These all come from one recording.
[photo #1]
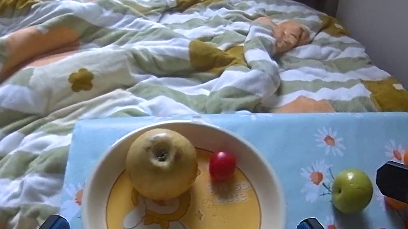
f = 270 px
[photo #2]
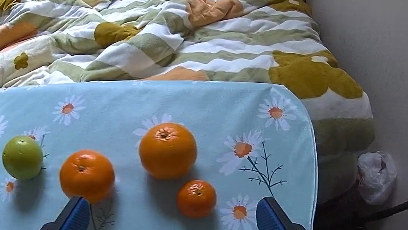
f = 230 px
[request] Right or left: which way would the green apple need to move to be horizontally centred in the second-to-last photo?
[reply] left
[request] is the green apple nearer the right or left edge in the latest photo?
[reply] left
